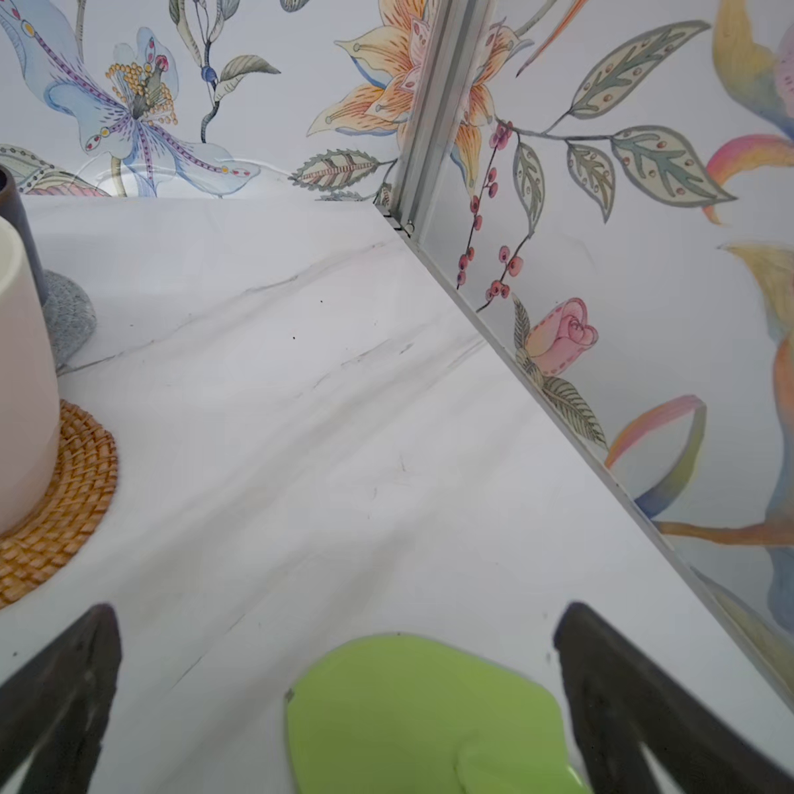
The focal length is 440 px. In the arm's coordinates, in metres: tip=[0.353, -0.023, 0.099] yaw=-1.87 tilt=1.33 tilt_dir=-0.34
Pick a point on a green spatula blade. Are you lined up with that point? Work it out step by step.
Green spatula blade: at (418, 715)
Spot straight below the gripper: (289, 740)
Gap right in the picture ≈ 0.046 m
Gap up in the picture ≈ 0.007 m
Picture right, in the arm's axes = (cos(yaw), sin(yaw)) = (cos(-1.87), sin(-1.87)) = (-0.295, -0.956)
Picture up, in the arm's axes = (-sin(yaw), cos(yaw)) = (0.956, -0.295)
Move = gap right · picture right + gap up · picture up = 0.046 · (-0.295, -0.956) + 0.007 · (0.956, -0.295) = (-0.007, -0.046) m
Goal = tip + move = (0.353, -0.023) + (-0.007, -0.046) = (0.346, -0.069) m
Distance to move = √((-0.007)² + (-0.046)²) = 0.047 m
Lined up (within 0.02 m)? 0.047 ≥ 0.02, so no
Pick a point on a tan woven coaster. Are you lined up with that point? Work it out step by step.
Tan woven coaster: at (4, 571)
Spot straight below the gripper: (289, 740)
Gap right in the picture ≈ -0.113 m
Gap up in the picture ≈ 0.046 m
Picture right, in the arm's axes = (cos(yaw), sin(yaw)) = (cos(-1.87), sin(-1.87)) = (-0.295, -0.956)
Picture up, in the arm's axes = (-sin(yaw), cos(yaw)) = (0.956, -0.295)
Move = gap right · picture right + gap up · picture up = -0.113 · (-0.295, -0.956) + 0.046 · (0.956, -0.295) = (0.077, 0.094) m
Goal = tip + move = (0.353, -0.023) + (0.077, 0.094) = (0.430, 0.071) m
Distance to move = √(0.077² + 0.094²) = 0.122 m
Lined up (within 0.02 m)? 0.122 ≥ 0.02, so no
